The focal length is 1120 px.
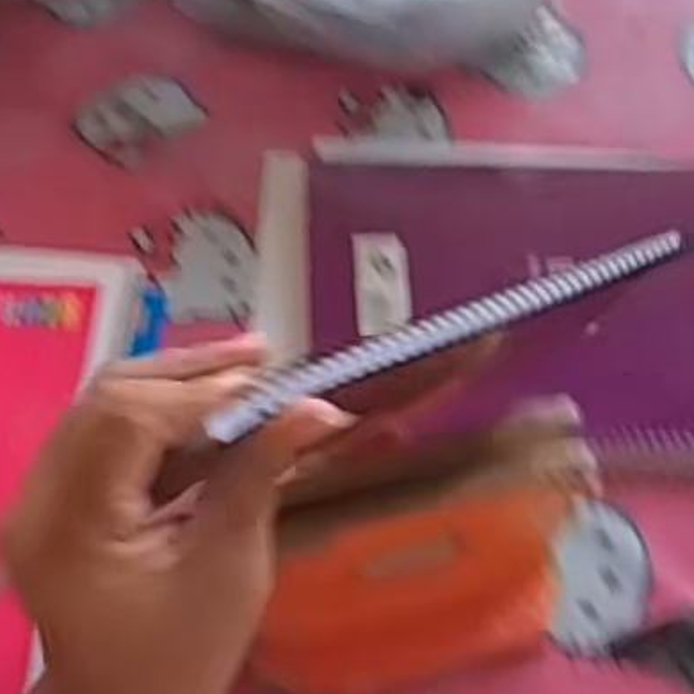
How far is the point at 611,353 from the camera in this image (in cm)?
64.2

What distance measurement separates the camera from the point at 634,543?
1.979ft

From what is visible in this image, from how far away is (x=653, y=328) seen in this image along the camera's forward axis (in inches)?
25.74

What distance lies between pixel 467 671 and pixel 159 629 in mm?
295

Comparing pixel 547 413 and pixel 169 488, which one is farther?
pixel 547 413

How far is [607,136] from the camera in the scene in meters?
0.757

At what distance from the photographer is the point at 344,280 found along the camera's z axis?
2.179 feet

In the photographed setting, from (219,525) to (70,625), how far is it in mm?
46

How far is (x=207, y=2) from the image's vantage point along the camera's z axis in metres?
0.791

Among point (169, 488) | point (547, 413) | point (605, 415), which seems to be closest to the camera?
point (169, 488)

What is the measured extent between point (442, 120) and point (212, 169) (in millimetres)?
159

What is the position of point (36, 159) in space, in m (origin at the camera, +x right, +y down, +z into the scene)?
(-0.203, -0.122, 0.708)

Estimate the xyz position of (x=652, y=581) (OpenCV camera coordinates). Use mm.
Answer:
(148, 113, 597)

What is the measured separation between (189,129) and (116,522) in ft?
1.602

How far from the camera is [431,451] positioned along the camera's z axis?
1.699ft

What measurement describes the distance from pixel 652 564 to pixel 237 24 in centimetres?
44.9

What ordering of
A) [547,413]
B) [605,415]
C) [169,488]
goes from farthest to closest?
[605,415] > [547,413] > [169,488]

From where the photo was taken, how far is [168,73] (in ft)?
2.479

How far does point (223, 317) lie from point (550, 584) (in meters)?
0.226

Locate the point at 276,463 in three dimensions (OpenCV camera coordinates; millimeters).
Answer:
(-20, 31, 308)

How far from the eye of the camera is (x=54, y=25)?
777 millimetres
